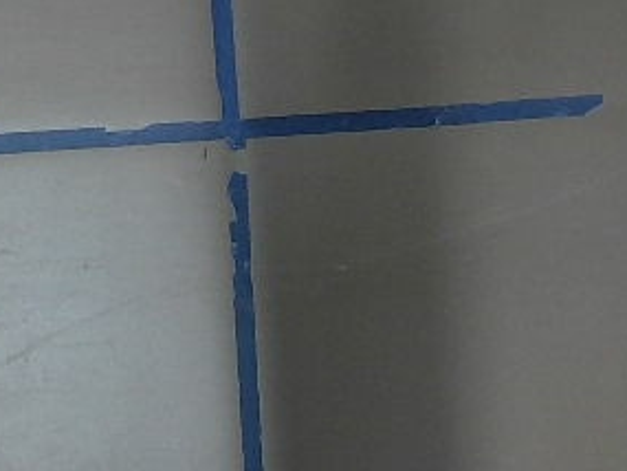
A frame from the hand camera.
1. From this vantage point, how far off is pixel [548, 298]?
~536mm
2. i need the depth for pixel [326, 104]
~503mm
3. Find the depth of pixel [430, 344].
~534mm
